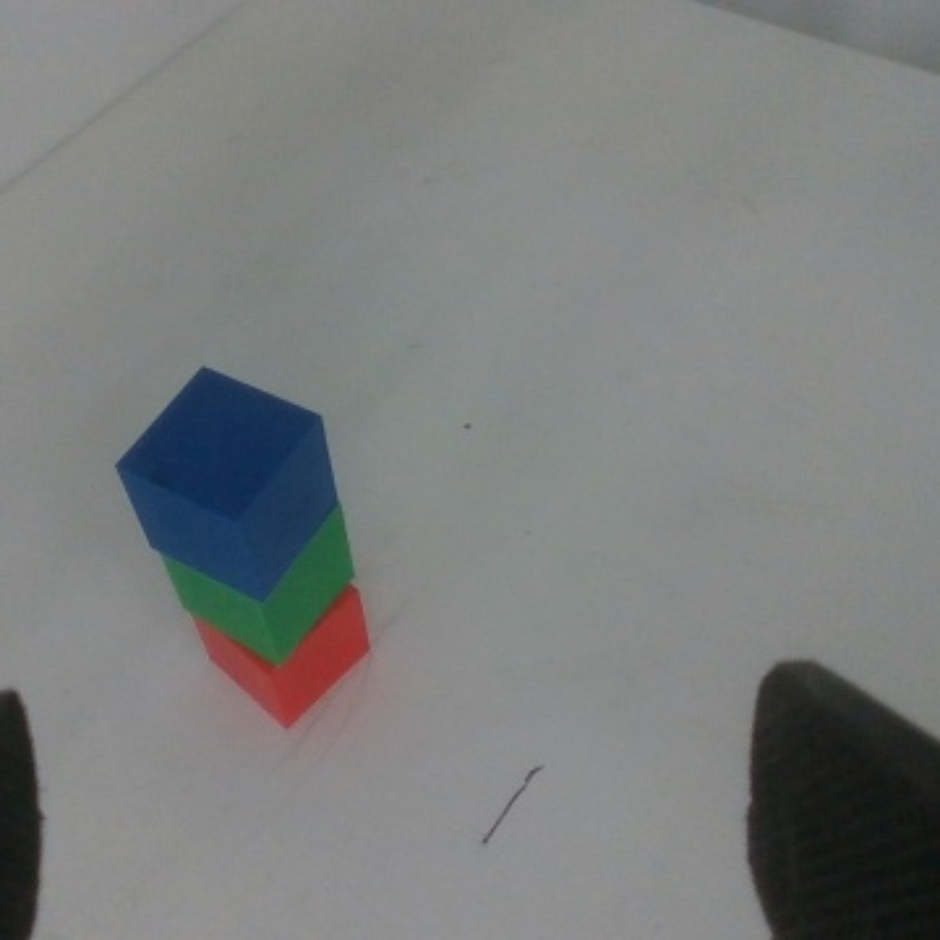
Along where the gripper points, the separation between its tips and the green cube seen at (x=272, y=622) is 10.9 inches.
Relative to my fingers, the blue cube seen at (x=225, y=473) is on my left.
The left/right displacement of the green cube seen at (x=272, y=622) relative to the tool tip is 1.4 inches to the left.
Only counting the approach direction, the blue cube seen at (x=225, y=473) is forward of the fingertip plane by 9.9 inches.
